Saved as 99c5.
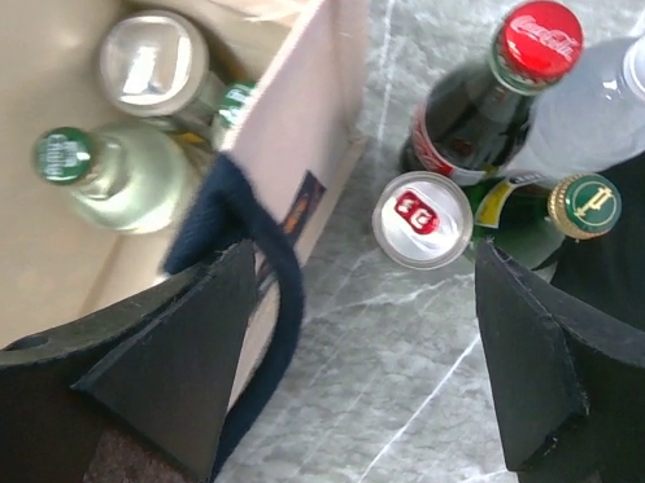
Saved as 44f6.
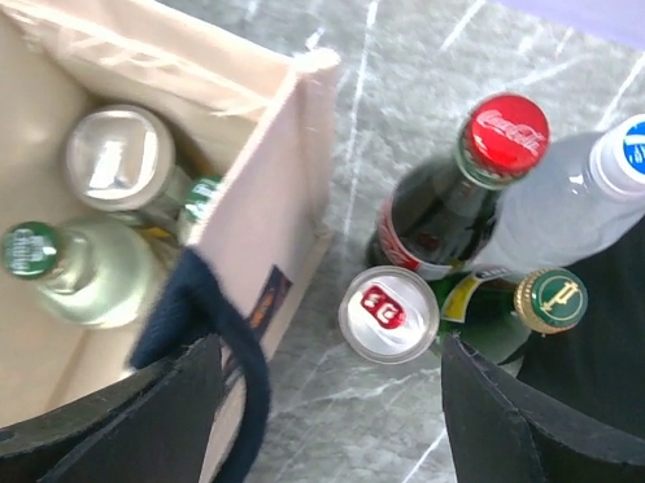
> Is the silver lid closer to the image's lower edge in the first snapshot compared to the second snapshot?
no
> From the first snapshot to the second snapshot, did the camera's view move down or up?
up
